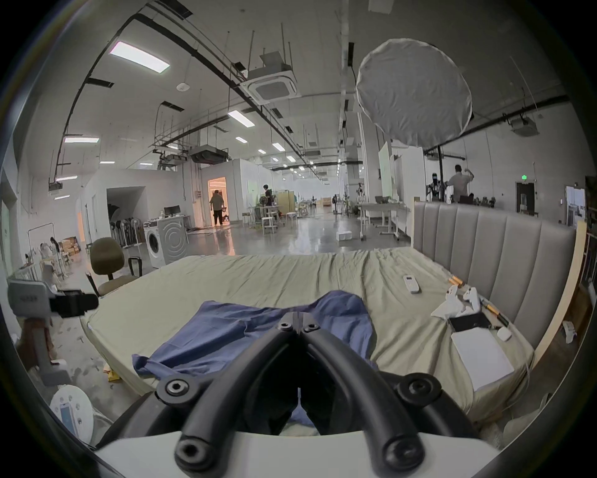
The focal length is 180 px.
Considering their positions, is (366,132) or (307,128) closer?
(366,132)

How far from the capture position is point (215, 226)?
23.999 ft

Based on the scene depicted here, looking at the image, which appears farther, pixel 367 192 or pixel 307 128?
pixel 307 128

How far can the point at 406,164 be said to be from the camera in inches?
115.41

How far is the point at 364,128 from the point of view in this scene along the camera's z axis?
5188mm

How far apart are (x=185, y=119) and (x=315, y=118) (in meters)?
5.848

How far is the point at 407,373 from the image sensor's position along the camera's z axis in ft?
0.919

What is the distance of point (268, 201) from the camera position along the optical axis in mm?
6896

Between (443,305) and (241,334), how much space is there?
70.9 centimetres

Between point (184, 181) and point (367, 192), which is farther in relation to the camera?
point (184, 181)

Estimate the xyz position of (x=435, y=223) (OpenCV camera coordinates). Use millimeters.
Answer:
(787, -89, 820)

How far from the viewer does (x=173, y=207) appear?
6397mm

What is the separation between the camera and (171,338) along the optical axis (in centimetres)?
42.6

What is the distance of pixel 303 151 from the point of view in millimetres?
7739

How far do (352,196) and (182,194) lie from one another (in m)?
7.732

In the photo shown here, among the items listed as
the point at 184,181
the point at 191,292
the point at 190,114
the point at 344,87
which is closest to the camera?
the point at 191,292

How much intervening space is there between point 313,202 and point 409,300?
7039mm

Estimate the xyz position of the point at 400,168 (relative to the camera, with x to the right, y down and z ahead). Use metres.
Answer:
(2.285, -1.585, 3.349)

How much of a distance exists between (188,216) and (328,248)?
6.886 metres

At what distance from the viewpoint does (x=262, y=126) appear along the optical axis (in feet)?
20.838

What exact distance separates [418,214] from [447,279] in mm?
540

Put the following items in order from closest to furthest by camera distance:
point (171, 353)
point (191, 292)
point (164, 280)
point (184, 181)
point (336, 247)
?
1. point (171, 353)
2. point (191, 292)
3. point (164, 280)
4. point (336, 247)
5. point (184, 181)

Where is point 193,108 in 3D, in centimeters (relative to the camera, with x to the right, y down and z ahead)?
(-408.3, -505.1, 480.3)
